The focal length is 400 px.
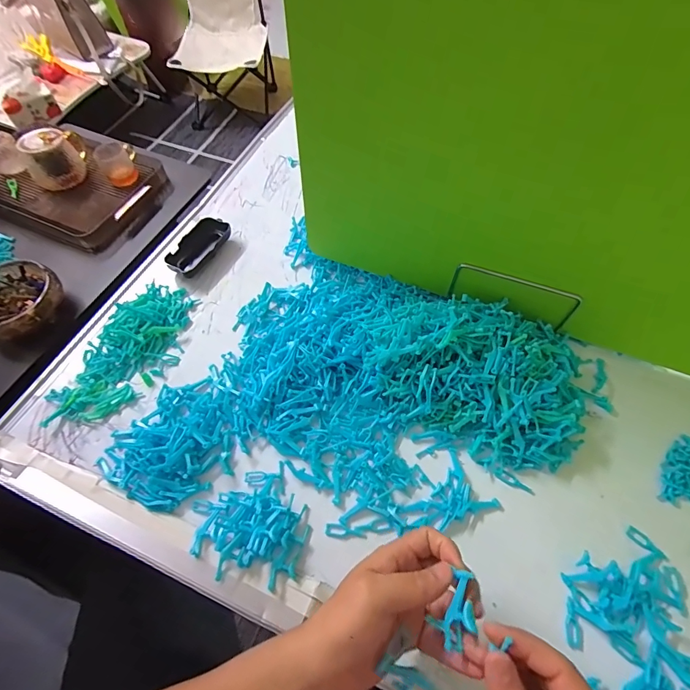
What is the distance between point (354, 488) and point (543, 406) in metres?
0.23

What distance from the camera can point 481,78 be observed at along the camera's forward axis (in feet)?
1.67

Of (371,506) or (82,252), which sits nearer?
(371,506)

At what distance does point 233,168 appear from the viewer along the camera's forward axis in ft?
2.35

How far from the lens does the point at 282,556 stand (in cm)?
38.8

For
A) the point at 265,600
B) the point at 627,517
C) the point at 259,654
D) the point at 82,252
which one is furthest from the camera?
the point at 82,252

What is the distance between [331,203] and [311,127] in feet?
0.32

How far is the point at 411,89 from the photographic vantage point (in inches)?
19.22

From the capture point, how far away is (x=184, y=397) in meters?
0.48

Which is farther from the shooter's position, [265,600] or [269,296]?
[269,296]

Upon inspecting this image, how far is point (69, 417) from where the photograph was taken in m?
0.48

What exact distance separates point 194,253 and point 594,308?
599 mm

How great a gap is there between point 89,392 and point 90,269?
1.237 feet

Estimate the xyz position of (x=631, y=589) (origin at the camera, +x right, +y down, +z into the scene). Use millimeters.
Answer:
(265, 226, 370)

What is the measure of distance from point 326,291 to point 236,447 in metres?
0.24

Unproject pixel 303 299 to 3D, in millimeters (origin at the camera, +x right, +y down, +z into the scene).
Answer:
(-57, -63, 555)

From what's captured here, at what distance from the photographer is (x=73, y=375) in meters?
0.52

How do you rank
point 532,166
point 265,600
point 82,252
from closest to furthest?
point 265,600
point 532,166
point 82,252

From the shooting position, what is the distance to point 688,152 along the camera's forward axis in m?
0.49

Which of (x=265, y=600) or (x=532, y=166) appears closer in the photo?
(x=265, y=600)

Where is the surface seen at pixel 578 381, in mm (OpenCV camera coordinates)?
(291, 45, 496)

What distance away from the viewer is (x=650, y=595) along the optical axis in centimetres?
37.5

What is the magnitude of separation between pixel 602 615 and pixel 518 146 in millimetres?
549
